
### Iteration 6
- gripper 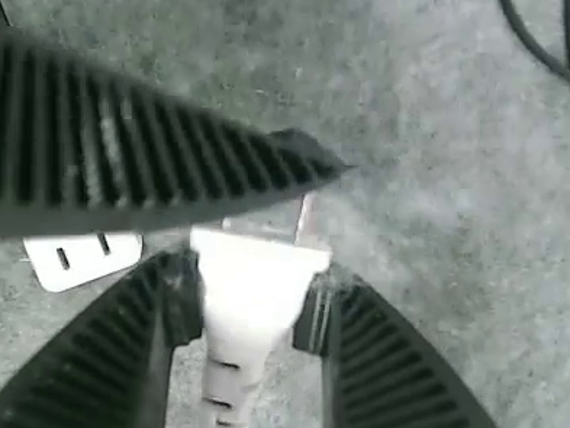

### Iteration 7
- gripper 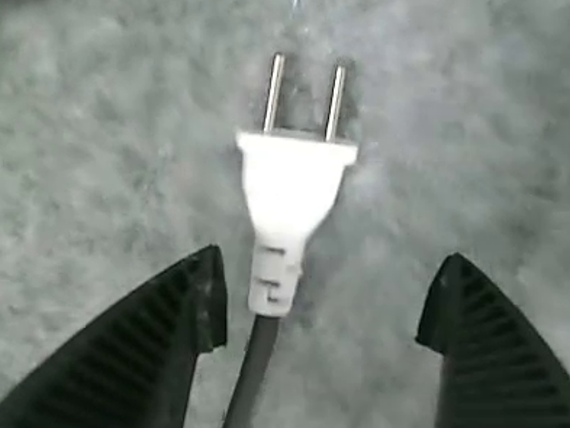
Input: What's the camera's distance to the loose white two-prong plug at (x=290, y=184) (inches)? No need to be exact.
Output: 6 in
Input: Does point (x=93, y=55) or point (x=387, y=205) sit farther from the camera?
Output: point (x=387, y=205)
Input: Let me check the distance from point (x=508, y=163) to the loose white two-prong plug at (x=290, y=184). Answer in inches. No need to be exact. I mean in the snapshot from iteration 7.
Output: 2 in
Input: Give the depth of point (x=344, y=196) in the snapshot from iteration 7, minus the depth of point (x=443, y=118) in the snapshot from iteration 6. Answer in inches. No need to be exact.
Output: -3 in
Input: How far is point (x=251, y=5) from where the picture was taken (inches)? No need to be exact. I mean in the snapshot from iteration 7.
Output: 5 in
